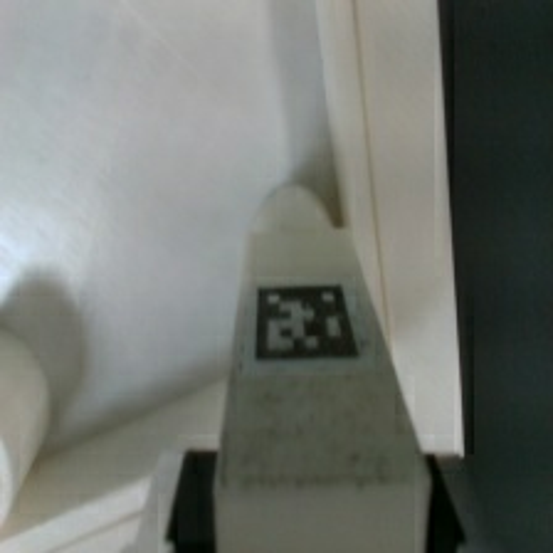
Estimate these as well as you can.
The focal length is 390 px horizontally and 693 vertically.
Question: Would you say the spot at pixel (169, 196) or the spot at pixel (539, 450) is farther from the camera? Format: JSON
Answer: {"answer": "spot at pixel (539, 450)"}

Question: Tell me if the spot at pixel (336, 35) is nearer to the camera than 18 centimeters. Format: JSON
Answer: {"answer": true}

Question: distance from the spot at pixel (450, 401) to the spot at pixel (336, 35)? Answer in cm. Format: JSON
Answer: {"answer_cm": 7.6}

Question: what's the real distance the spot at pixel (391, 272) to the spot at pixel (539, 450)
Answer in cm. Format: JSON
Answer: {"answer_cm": 10.2}

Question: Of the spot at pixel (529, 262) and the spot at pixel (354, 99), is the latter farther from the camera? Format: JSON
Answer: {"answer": false}

